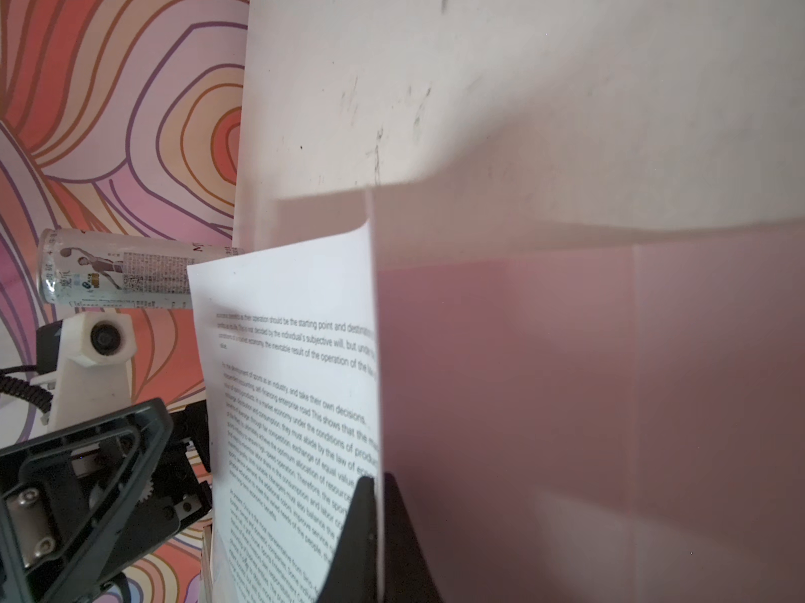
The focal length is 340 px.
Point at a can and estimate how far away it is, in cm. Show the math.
Pixel: (96, 269)
Opposite edges: (133, 307), (141, 237)
Size in the image = sqrt((141 - 133)**2 + (307 - 237)**2) = 70 px
Physical size ~ 5.4 cm
Distance = focal length * physical size / size in the image = 340 * 5.4 / 70 = 26.2 cm
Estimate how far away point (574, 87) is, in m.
0.070
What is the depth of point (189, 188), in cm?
42.6
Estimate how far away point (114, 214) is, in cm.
39.4
